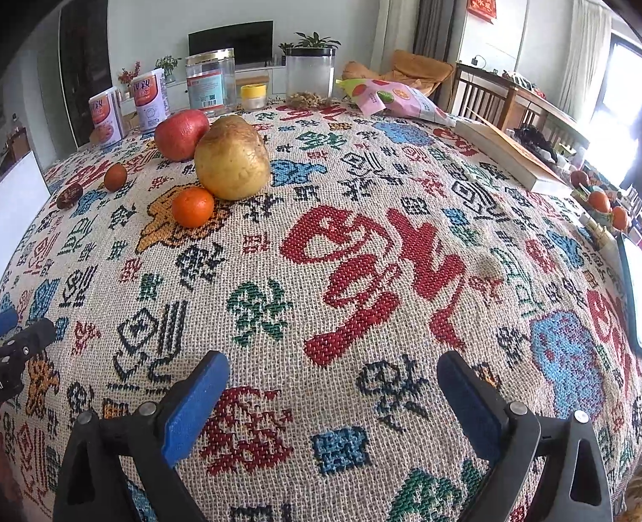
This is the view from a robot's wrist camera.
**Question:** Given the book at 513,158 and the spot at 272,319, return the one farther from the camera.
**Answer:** The book at 513,158.

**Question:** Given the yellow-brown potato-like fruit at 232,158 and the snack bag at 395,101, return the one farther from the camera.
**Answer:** The snack bag.

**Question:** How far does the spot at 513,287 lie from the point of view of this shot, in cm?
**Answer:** Approx. 14.7 centimetres.

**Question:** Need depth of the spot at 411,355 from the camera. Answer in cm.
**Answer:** Approx. 11.8 centimetres.

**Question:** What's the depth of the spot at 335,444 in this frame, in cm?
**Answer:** Approx. 9.0 centimetres.

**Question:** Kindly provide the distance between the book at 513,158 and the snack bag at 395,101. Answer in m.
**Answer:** Approx. 0.208 metres.

